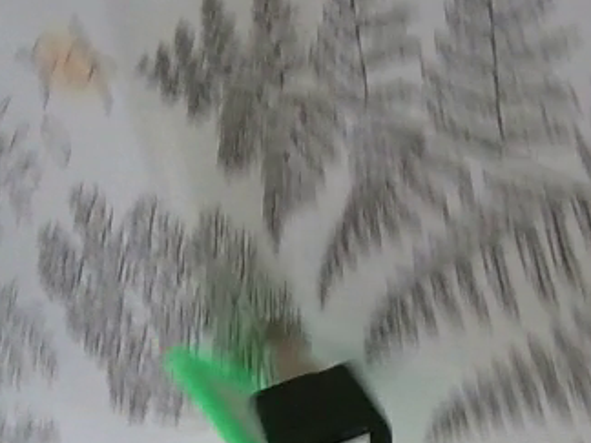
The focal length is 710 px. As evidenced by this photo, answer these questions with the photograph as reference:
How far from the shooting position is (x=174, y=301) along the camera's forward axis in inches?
5.56

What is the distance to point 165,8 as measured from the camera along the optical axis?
4.84 inches

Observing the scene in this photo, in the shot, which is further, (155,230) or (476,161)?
(155,230)

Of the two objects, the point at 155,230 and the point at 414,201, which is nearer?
the point at 414,201

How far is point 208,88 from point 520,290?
6.1cm

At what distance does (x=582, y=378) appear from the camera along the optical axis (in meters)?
0.102

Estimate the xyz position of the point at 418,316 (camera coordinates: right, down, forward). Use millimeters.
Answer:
(20, 15, 114)

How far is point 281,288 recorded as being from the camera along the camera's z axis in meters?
0.127

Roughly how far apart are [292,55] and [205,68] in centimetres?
1.7

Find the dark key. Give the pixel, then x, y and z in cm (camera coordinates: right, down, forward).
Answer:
[318,422], at (0.4, 3.1, 10.9)

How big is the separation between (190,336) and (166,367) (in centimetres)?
1.2

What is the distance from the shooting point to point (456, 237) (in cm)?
10.7

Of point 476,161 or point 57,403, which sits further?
point 57,403

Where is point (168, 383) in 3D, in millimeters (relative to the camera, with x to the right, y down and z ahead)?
(-27, 34, 149)

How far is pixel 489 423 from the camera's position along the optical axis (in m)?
0.112

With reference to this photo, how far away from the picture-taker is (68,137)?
0.471 ft

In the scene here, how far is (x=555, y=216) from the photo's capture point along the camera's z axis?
0.323ft

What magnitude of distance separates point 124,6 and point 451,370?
84mm
